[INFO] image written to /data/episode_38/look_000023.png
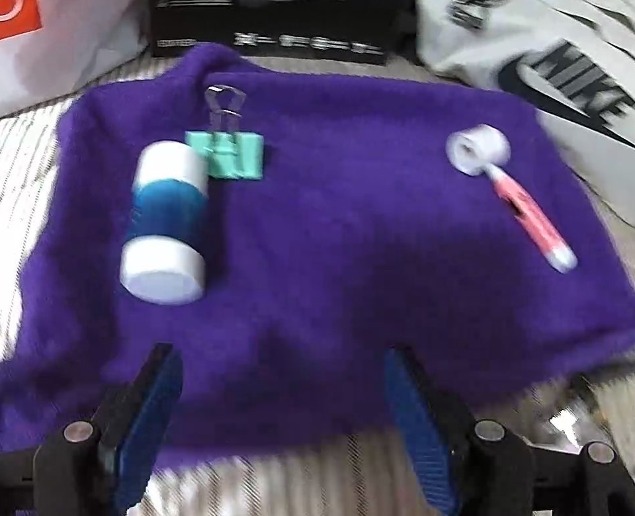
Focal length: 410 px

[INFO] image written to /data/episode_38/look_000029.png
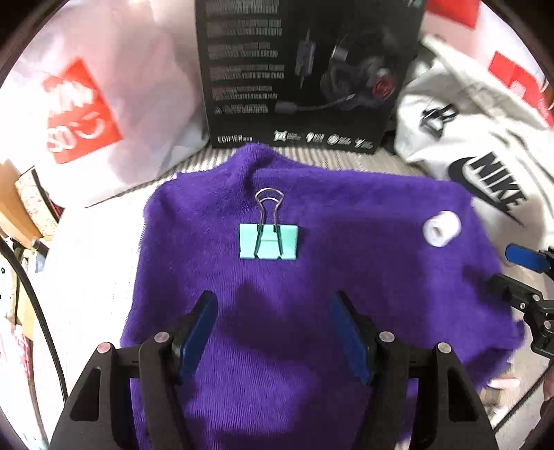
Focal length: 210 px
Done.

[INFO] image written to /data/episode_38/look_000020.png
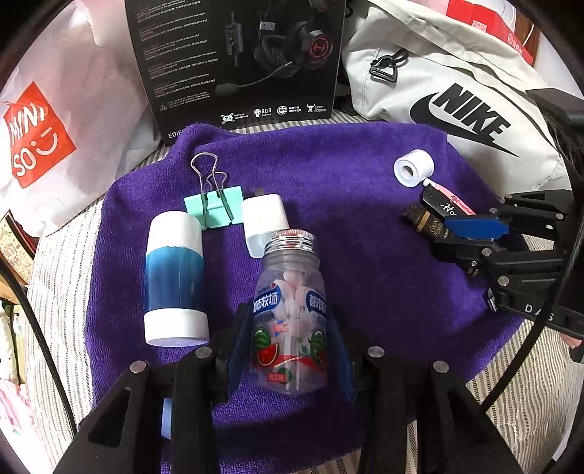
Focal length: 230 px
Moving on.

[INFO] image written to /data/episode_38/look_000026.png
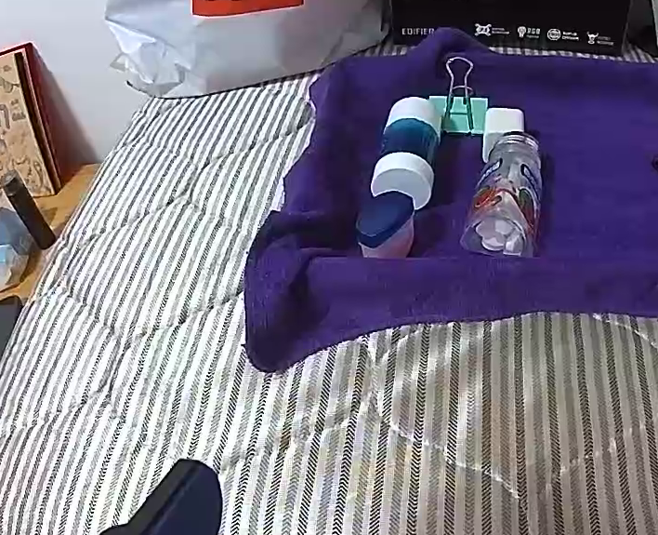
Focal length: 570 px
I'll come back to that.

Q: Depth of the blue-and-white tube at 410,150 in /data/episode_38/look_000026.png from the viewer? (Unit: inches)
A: 13.0
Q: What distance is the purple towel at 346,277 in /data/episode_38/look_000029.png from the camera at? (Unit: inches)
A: 6.0
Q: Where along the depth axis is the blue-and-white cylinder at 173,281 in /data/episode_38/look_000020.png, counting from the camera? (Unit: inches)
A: 4.0
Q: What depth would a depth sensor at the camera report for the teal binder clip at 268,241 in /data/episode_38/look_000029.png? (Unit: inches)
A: 5.9
